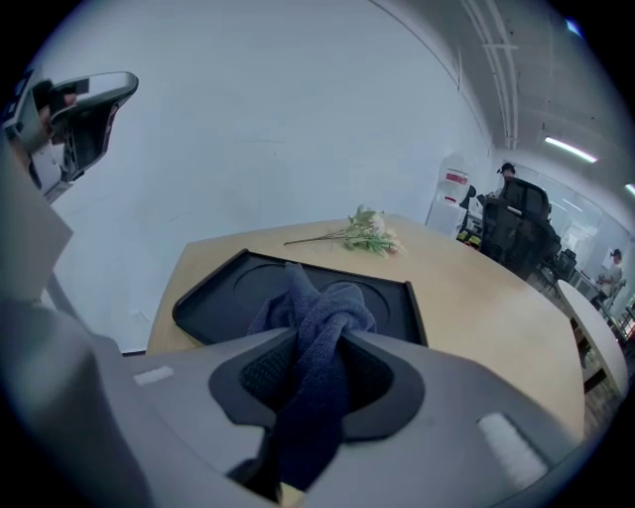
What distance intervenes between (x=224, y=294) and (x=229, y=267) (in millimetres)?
81

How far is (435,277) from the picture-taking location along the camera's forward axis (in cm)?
31.2

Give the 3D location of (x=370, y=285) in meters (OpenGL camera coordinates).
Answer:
(0.083, -0.050, -0.230)

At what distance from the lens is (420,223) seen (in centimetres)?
68.4

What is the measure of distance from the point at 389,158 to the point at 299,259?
0.842 metres

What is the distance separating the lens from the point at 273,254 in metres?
0.363

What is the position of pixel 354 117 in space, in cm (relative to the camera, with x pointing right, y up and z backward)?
(16.9, 63.7, -54.6)

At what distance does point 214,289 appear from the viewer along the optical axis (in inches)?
9.15

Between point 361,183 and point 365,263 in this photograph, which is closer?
point 365,263

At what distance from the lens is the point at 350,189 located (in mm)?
728

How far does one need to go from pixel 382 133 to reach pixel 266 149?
2.059 feet

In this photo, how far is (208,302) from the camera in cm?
20.6

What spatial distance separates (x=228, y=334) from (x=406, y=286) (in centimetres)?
31.6

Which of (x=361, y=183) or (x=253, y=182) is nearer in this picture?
(x=253, y=182)

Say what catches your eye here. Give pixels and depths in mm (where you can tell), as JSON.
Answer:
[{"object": "box", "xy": [223, 298], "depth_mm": 218}, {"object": "cloth", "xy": [317, 327]}]

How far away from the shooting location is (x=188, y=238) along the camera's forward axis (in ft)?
1.531

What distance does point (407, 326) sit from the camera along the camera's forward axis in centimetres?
16.9

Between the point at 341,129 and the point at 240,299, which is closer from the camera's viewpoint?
the point at 240,299
